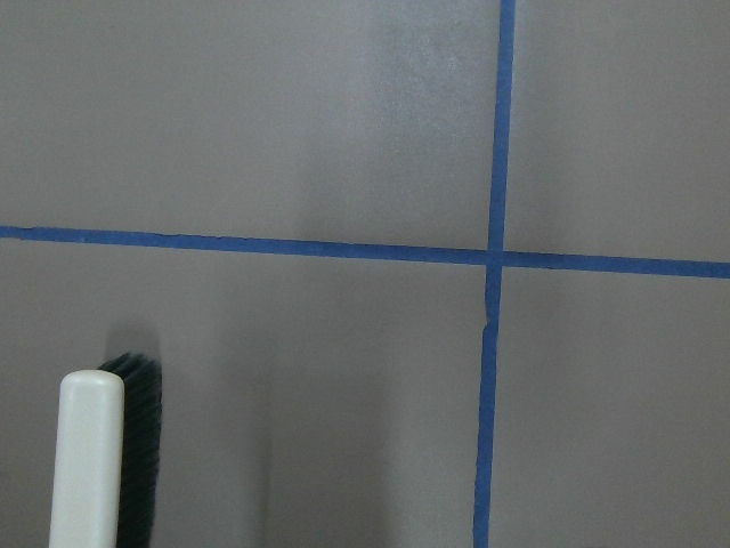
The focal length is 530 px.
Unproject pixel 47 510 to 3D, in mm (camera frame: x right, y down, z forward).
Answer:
(-221, 165, 363)

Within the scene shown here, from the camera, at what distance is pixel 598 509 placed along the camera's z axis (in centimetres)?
32.9

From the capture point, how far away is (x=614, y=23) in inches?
13.69

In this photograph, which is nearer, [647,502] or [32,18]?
[647,502]

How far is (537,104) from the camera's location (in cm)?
35.0

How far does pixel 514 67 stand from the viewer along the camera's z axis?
1.157 feet

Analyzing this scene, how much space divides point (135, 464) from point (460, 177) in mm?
292

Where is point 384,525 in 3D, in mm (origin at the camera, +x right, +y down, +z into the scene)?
(12, 164, 340)

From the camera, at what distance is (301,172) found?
0.36 meters

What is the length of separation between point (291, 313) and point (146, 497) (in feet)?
0.52

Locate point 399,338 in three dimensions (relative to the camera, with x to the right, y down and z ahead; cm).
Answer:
(2.2, 4.4, 34.9)

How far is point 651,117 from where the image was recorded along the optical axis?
1.121 feet

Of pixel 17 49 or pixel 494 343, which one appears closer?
pixel 494 343

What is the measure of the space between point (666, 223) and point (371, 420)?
229 millimetres

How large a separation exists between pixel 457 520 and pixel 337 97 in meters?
0.29

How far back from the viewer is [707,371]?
12.93 inches

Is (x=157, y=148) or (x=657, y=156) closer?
(x=657, y=156)

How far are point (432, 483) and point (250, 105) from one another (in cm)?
28.3

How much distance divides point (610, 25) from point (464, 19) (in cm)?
9.6

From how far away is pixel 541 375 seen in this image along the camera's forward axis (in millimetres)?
338

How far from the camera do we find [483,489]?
33.6cm
